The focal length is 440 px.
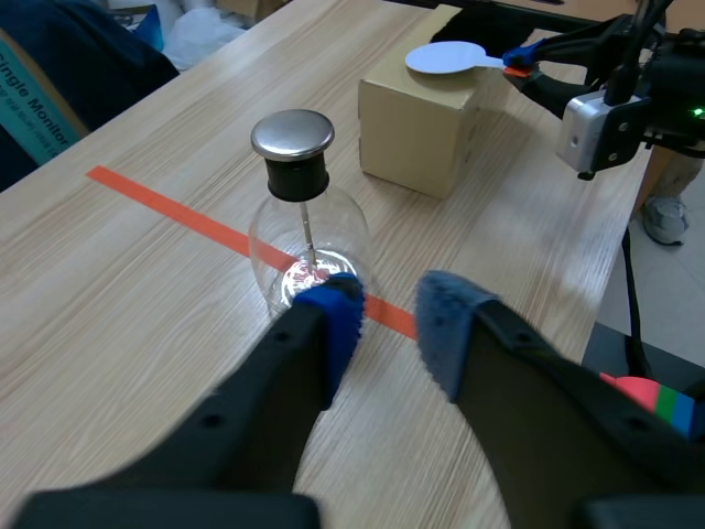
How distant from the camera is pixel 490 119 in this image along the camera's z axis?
1.524 ft

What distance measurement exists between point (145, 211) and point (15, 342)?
0.536 feet

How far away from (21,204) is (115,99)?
221mm

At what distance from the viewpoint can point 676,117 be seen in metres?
0.277

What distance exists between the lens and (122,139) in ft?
1.702

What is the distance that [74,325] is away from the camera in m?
0.364

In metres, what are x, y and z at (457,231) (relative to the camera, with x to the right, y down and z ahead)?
(0.095, -0.039, 0.405)

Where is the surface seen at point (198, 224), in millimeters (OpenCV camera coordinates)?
(-155, -49, 427)

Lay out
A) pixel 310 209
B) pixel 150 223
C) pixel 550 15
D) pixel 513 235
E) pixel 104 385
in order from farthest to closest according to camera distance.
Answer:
pixel 550 15, pixel 150 223, pixel 513 235, pixel 104 385, pixel 310 209

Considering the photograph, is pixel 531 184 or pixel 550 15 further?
pixel 550 15

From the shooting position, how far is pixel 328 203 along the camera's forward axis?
29.5cm

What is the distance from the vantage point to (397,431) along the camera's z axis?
0.299 metres

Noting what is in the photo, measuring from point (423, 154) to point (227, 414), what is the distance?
1.180ft

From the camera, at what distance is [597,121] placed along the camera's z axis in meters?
0.269

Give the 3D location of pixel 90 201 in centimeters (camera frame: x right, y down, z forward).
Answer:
(-28.1, -7.7, 45.6)

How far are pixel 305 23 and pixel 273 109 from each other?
0.230 metres

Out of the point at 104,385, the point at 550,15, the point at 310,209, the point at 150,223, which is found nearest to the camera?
the point at 310,209

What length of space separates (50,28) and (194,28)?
1898 mm

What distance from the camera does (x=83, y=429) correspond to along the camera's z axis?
311mm

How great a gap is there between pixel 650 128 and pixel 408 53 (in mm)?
214

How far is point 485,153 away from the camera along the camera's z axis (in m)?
0.469

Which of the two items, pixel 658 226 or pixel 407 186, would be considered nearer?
pixel 407 186
